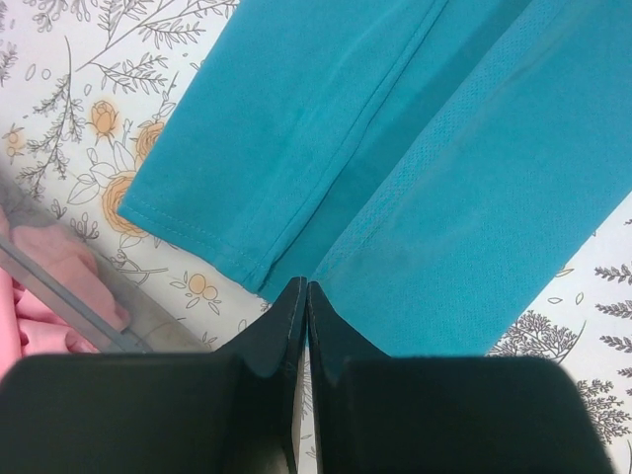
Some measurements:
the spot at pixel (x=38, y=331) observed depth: 22.9 cm
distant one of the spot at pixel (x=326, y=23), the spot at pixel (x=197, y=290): The spot at pixel (x=197, y=290)
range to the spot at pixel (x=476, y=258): 20.5 cm
